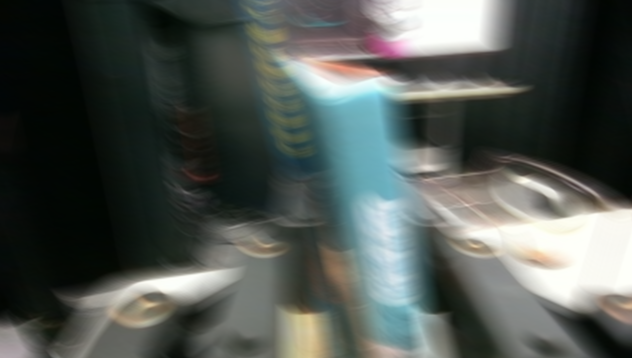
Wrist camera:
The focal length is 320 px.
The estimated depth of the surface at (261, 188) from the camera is 182.1 cm.
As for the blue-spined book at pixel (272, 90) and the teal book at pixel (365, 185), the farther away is the blue-spined book.
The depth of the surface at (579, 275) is 27.9 cm.
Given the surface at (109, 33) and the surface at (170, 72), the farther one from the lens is the surface at (170, 72).
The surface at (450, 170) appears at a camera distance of 226.1 cm.
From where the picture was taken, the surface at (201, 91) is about 175.7 cm away.
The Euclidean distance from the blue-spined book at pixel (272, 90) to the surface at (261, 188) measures 176.9 cm.
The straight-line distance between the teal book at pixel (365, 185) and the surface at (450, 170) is 239.2 cm.
